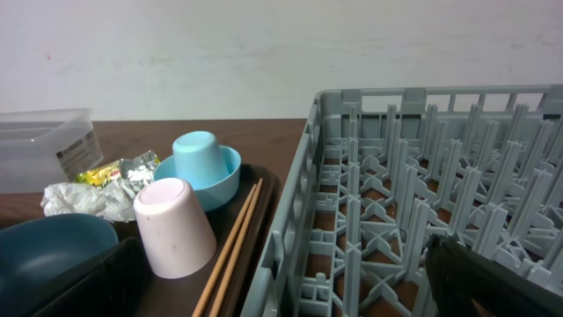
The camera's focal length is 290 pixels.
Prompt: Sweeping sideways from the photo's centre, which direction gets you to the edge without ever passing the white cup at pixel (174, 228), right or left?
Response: Right

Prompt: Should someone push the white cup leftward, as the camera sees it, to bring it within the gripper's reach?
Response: No

